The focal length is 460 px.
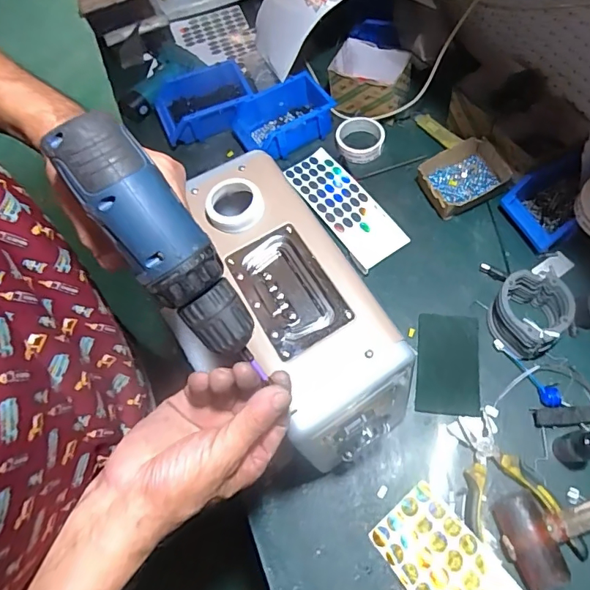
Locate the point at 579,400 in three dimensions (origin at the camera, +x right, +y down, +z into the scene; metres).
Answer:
(0.398, 0.145, 0.618)

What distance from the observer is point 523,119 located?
75.6 cm

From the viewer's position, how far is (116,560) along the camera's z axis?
323mm

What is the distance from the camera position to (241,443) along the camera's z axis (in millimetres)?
342

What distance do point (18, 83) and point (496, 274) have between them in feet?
2.151

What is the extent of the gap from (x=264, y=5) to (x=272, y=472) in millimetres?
1051

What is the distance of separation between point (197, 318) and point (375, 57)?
0.758 metres

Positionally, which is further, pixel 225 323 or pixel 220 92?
pixel 220 92

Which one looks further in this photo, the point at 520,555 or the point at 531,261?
the point at 531,261

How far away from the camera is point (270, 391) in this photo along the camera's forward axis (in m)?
0.350

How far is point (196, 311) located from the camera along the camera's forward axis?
12.72 inches

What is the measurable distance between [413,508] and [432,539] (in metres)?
0.038

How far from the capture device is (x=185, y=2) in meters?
1.070

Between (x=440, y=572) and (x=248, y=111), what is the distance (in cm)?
81.1

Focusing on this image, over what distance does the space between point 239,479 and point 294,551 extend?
321 millimetres

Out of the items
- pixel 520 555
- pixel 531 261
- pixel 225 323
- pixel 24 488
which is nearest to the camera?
pixel 24 488

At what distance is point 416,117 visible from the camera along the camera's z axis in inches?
34.50

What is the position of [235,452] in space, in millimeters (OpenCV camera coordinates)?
(-38, 106, 340)

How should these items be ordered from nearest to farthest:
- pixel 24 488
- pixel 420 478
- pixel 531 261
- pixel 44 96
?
pixel 24 488 → pixel 44 96 → pixel 420 478 → pixel 531 261

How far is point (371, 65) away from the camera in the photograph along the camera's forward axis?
874mm

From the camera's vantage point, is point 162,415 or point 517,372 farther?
point 517,372

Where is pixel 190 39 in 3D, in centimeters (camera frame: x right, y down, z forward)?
(-24.2, -60.7, 106.2)

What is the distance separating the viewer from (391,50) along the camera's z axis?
0.829 meters
